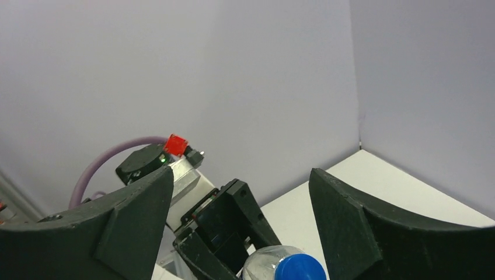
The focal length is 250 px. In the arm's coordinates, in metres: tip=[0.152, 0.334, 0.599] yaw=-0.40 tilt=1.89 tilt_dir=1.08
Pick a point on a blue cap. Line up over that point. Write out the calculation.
Blue cap: at (299, 268)
Spot straight below the gripper: (272, 258)
Gap right in the image ≈ 0.021 m
Gap up in the image ≈ -0.026 m
Image right, in the arm's axes = (cos(yaw), sin(yaw)) = (cos(-0.40), sin(-0.40)) = (0.921, -0.389)
Image up, in the arm's axes = (-sin(yaw), cos(yaw)) = (0.389, 0.921)
Move = gap right × image right + gap up × image up = 0.021 × (0.921, -0.389) + (-0.026) × (0.389, 0.921) = (0.009, -0.032) m
Goal = tip + move = (0.152, 0.334) + (0.009, -0.032) = (0.161, 0.302) m
Distance to move = √(0.009² + (-0.032)²) = 0.033 m
Lined up before moving (within 0.02 m)? 0.033 ≥ 0.02, so no
